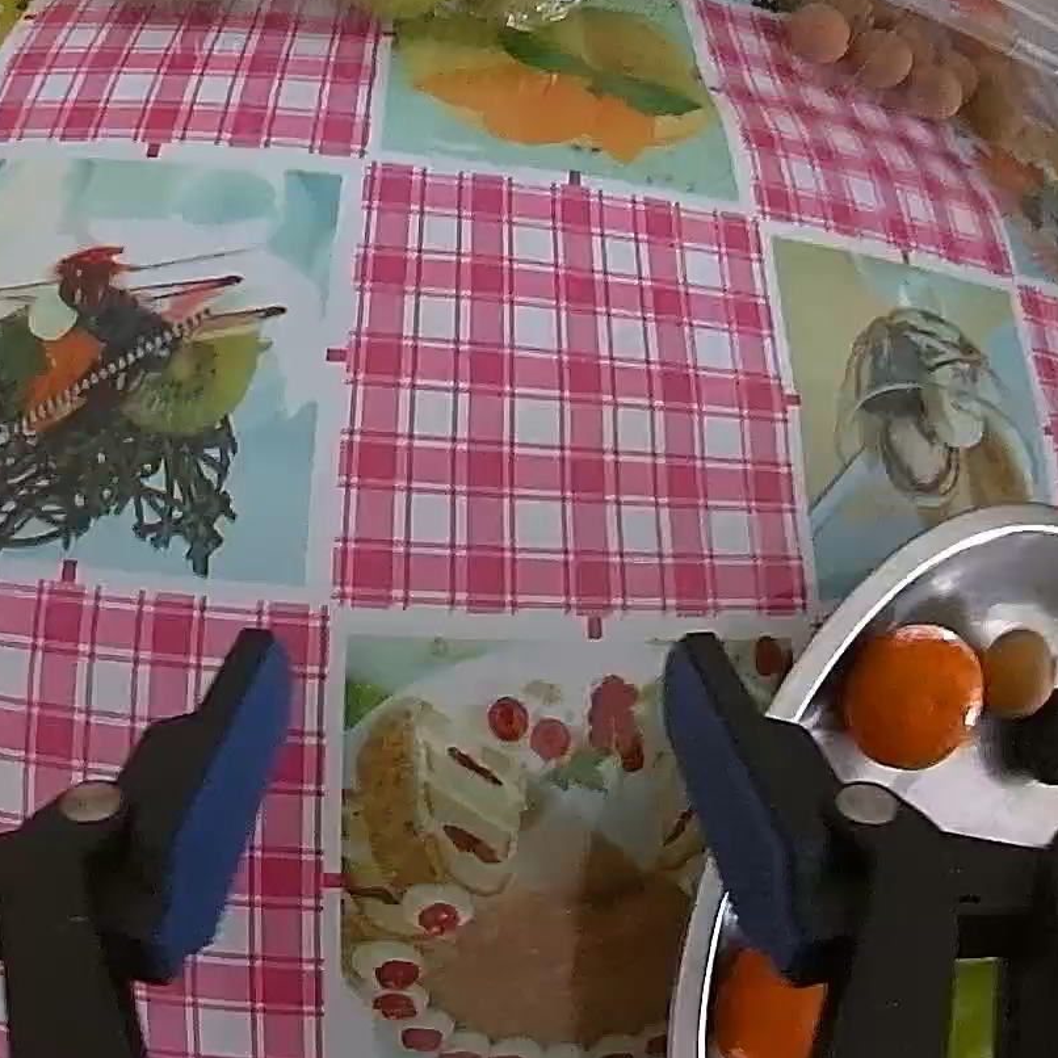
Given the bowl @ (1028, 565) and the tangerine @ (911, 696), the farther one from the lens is the bowl.
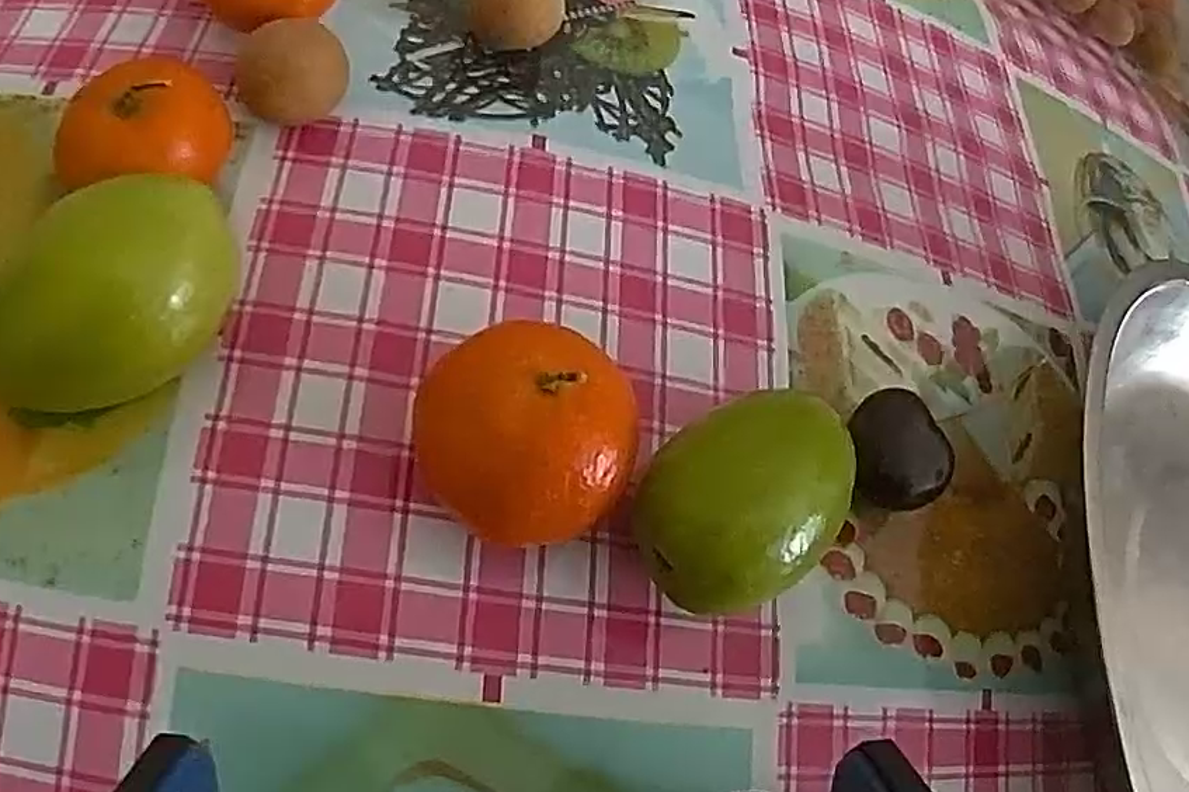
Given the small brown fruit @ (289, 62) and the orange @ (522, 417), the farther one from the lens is the small brown fruit.
